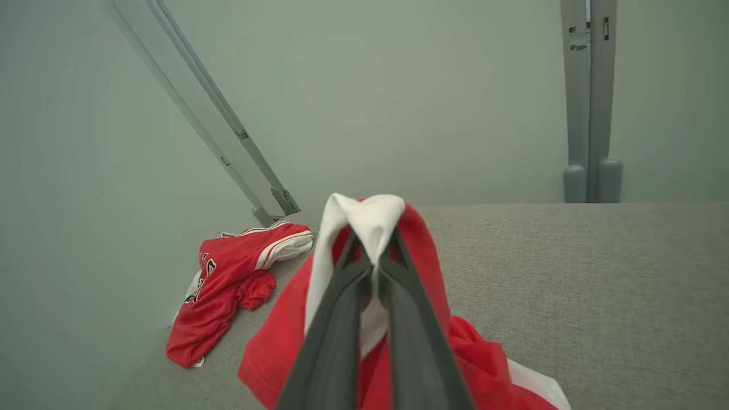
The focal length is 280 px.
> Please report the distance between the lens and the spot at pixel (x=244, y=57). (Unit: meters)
0.778 meters
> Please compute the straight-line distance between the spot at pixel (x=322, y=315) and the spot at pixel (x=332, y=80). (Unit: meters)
0.719 meters
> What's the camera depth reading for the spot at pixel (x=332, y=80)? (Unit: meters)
0.699 meters
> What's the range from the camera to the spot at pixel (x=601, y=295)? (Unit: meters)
0.233 meters
